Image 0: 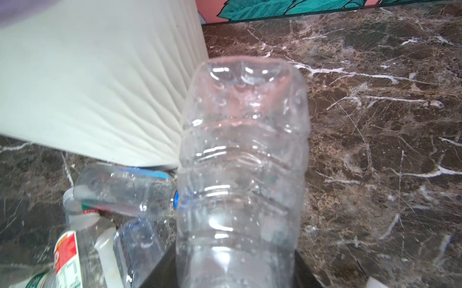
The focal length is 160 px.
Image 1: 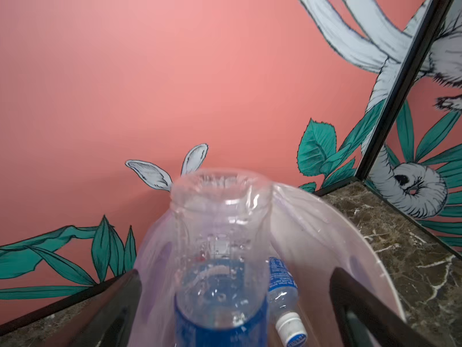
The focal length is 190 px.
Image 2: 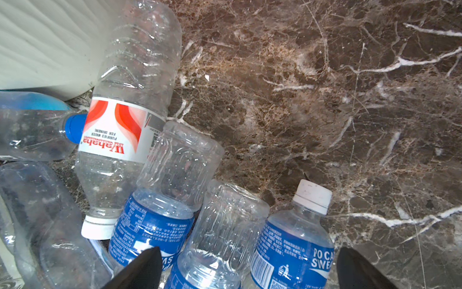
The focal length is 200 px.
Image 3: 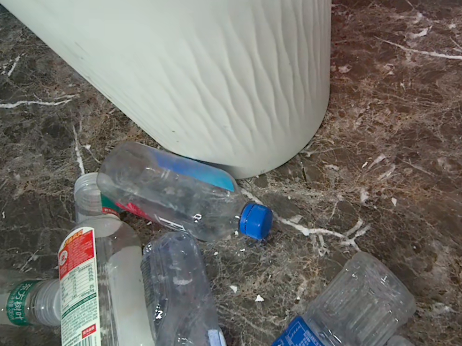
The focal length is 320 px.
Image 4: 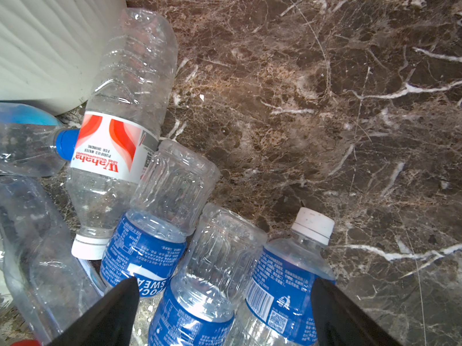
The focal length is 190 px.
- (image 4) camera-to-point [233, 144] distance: 22.4 centimetres
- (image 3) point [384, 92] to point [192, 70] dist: 24.5 centimetres
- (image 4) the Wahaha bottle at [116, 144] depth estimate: 16.6 centimetres
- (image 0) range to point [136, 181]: 23.1 centimetres
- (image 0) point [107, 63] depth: 10.4 centimetres
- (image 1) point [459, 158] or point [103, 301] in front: point [103, 301]
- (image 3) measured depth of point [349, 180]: 32.2 centimetres
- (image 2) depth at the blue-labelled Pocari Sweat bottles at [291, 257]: 14.8 centimetres
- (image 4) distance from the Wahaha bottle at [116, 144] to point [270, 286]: 16.8 centimetres
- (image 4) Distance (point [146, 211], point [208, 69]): 17.4 centimetres
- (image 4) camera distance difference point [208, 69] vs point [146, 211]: 8.2 centimetres
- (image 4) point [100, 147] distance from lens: 16.3 centimetres
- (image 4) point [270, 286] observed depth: 14.9 centimetres
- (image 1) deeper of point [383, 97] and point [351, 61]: point [383, 97]
